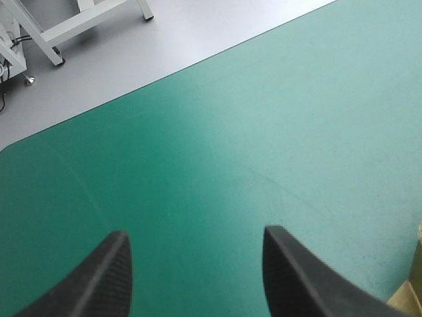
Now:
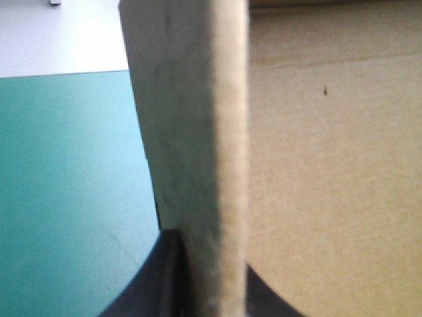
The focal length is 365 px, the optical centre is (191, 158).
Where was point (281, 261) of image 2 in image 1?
out of view
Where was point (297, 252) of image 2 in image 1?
out of view
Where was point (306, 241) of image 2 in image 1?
out of view
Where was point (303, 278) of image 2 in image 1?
out of view
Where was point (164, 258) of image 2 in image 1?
on the gripper
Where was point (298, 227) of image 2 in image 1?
out of view
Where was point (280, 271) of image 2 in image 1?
out of view
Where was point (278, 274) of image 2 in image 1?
out of view
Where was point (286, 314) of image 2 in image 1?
on the gripper
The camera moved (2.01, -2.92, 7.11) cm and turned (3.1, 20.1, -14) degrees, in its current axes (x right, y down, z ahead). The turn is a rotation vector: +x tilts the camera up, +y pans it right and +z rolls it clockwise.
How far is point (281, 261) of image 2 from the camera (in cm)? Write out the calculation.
In image 1: out of view, so can't triangulate
Estimated depth ~ 17.6 cm
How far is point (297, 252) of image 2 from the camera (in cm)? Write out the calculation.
In image 1: out of view, so can't triangulate
Estimated depth ~ 17.4 cm
